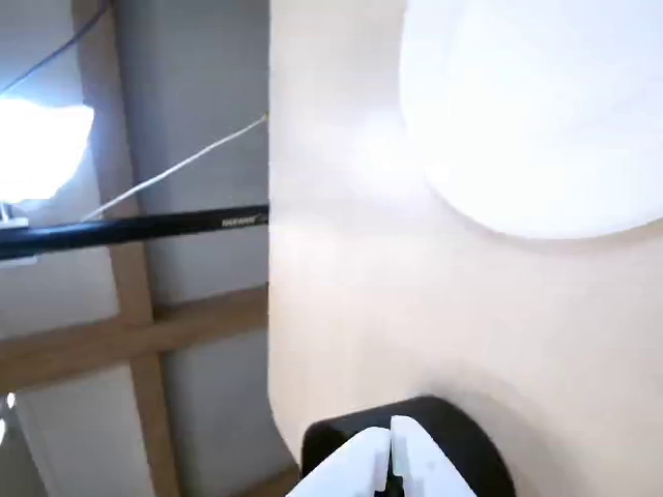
Seen from the camera, of the black pot seen at column 465, row 440 and the white dish seen at column 538, row 104 the further one is the black pot.
Along the camera's viewing axis, the surface at column 442, row 155 is 201 mm out.
The surface at column 28, row 339 has a depth from the camera of 659 mm.
The surface at column 357, row 287 sits 287 mm from the camera.
The white dish seen at column 538, row 104 lies at a distance from the black pot seen at column 465, row 440 of about 183 mm.
Relative to the camera, the surface at column 518, row 354 sits at a depth of 194 mm.
The camera is separated from the surface at column 610, row 430 by 164 mm.
